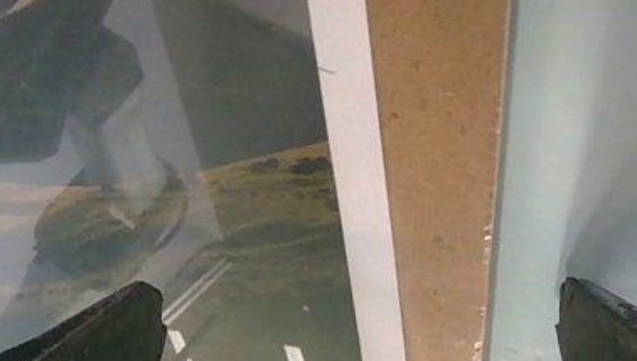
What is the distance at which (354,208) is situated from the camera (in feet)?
0.52

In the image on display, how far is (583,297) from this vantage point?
0.13 metres

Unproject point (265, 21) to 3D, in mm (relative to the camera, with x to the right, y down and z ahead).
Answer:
(-10, -32, 147)

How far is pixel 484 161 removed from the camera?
138mm

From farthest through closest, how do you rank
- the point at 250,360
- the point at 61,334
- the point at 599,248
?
the point at 250,360 → the point at 599,248 → the point at 61,334

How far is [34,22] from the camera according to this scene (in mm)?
179

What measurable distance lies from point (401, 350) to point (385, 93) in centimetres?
6.5

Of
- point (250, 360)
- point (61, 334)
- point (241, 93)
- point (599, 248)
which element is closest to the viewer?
point (61, 334)

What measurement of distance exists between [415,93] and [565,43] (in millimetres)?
30

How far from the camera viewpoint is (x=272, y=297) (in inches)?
7.24

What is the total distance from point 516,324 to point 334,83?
64 millimetres

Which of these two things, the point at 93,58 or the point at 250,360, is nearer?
the point at 93,58

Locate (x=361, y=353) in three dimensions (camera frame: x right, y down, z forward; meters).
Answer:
(0.011, 0.043, 0.178)

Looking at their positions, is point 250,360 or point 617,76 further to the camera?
point 250,360

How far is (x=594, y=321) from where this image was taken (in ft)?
0.41

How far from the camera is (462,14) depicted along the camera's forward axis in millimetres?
127

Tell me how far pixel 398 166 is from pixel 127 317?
60 mm

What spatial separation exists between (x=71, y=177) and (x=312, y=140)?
80mm

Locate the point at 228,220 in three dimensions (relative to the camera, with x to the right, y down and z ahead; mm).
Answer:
(-22, 10, 178)

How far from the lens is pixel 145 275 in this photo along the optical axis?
204 millimetres

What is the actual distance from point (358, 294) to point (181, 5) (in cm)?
7.5

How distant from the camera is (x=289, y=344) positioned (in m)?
0.19
